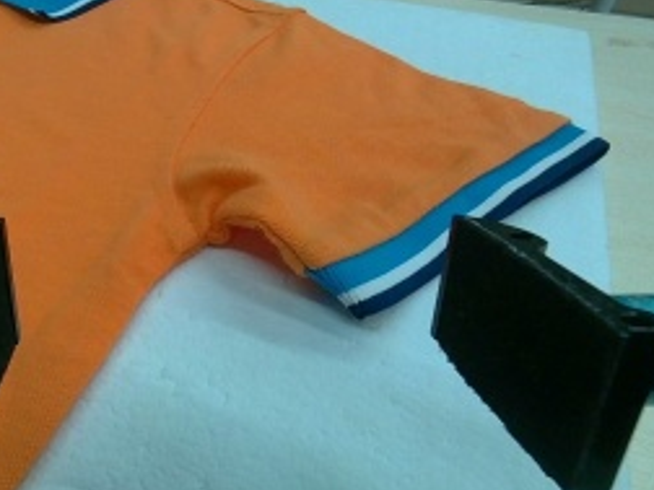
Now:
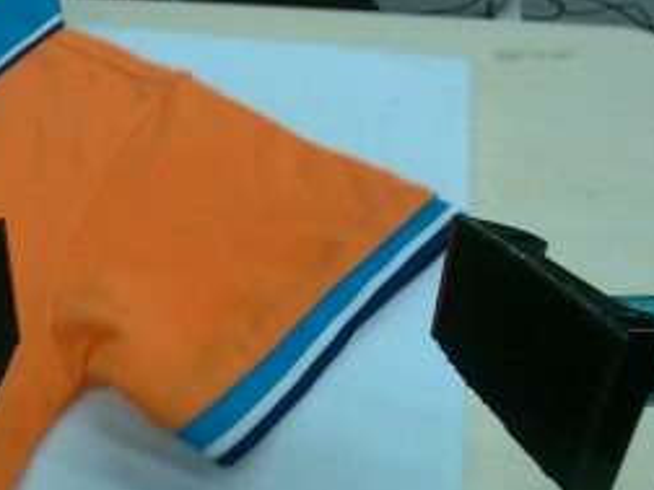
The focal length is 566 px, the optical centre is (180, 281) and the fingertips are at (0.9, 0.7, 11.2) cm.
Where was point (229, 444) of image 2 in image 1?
[371, 293]
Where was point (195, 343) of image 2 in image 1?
[327, 211]
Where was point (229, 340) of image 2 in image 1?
[362, 213]
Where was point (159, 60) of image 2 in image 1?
[273, 0]
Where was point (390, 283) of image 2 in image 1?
[530, 187]
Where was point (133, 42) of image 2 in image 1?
out of view
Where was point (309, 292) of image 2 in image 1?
[442, 185]
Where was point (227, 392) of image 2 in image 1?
[366, 250]
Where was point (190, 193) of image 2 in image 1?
[309, 101]
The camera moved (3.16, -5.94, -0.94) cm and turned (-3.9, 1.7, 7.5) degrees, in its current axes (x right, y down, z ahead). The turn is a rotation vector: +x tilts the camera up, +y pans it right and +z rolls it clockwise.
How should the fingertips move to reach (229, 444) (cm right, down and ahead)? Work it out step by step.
Same point in image 1: (371, 293)
Lens distortion: small
Without the rotation = (371, 293) rotated by (3.9, -1.7, -7.5) degrees = (350, 231)
Parallax in y = 231 − 444 = -213 px
Pixels from centre = 231 − 281 = -50 px
Depth = (focal length × move down − pixels from centre × move ahead) / parallax = (566 × (-5.94) − (-50) × (-0.94)) / (-213) = (-3362.04 − 47) / (-213) = -3409.04 / (-213) = 16.0 cm
Right of the camera = (x − centre x) × depth / focal length = (229 − 180) × 16.0 / 566 = 1.4 cm
Down from the camera = (y − centre y) × depth / focal length = (444 − 281) × 16.0 / 566 = 4.6 cm
From the fingertips = (right, down, depth) − fingertips = (1.4, 4.6, 16.0) − (0.9, 0.7, 11.2) = (0.5, 3.9, 4.8) cm
Is that point where the fingertips would close? no
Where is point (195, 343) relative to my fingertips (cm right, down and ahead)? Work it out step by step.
Same point in image 1: (327, 211)
Lens distortion: small
Without the rotation = (327, 211) rotated by (3.9, -1.7, -7.5) degrees = (298, 155)
Parallax in y = 155 − 343 = -188 px
Pixels from centre = 155 − 281 = -126 px
Depth = (focal length × move down − pixels from centre × move ahead) / parallax = (566 × (-5.94) − (-126) × (-0.94)) / (-188) = (-3362.04 − 118.44) / (-188) = -3480.48 / (-188) = 18.5 cm
Right of the camera = (x − centre x) × depth / focal length = (195 − 180) × 18.5 / 566 = 0.5 cm
Down from the camera = (y − centre y) × depth / focal length = (343 − 281) × 18.5 / 566 = 2.0 cm
From the fingertips = (right, down, depth) − fingertips = (0.5, 2.0, 18.5) − (0.9, 0.7, 11.2) = (-0.4, 1.3, 7.3) cm
Is that point where the fingertips would close? no
